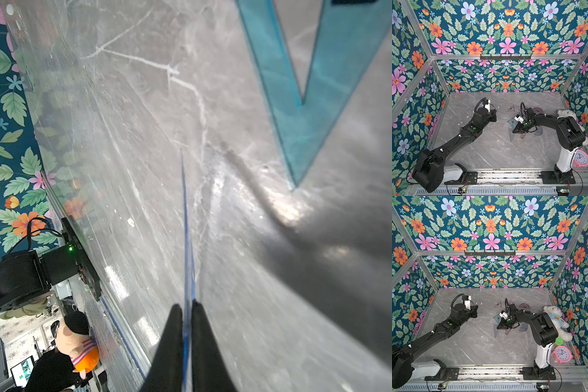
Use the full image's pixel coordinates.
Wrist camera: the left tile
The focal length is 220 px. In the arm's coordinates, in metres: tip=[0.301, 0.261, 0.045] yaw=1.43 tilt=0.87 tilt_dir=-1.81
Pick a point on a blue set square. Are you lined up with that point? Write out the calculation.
Blue set square: at (308, 102)
Spot straight below the gripper: (235, 273)
Gap right in the picture ≈ 0.021 m
Gap up in the picture ≈ 0.082 m
Picture right, in the arm's axes = (cos(yaw), sin(yaw)) = (cos(1.43), sin(1.43)) = (0.140, 0.990)
Picture up, in the arm's axes = (-sin(yaw), cos(yaw)) = (-0.990, 0.140)
Move = gap right · picture right + gap up · picture up = 0.021 · (0.140, 0.990) + 0.082 · (-0.990, 0.140) = (-0.078, 0.032) m
Target = tip + move = (0.301, 0.261) + (-0.078, 0.032) = (0.223, 0.293) m
Distance to move = √((-0.078)² + 0.032²) = 0.084 m
Lined up (within 0.02 m)? 0.084 ≥ 0.02, so no
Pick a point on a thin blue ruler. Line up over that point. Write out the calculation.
Thin blue ruler: at (185, 221)
Spot straight below the gripper: (235, 273)
Gap right in the picture ≈ -0.040 m
Gap up in the picture ≈ 0.012 m
Picture right, in the arm's axes = (cos(yaw), sin(yaw)) = (cos(1.43), sin(1.43)) = (0.140, 0.990)
Picture up, in the arm's axes = (-sin(yaw), cos(yaw)) = (-0.990, 0.140)
Move = gap right · picture right + gap up · picture up = -0.040 · (0.140, 0.990) + 0.012 · (-0.990, 0.140) = (-0.017, -0.038) m
Target = tip + move = (0.301, 0.261) + (-0.017, -0.038) = (0.284, 0.223) m
Distance to move = √((-0.017)² + (-0.038)²) = 0.042 m
Already lined up (within 0.02 m)? 0.042 ≥ 0.02, so no
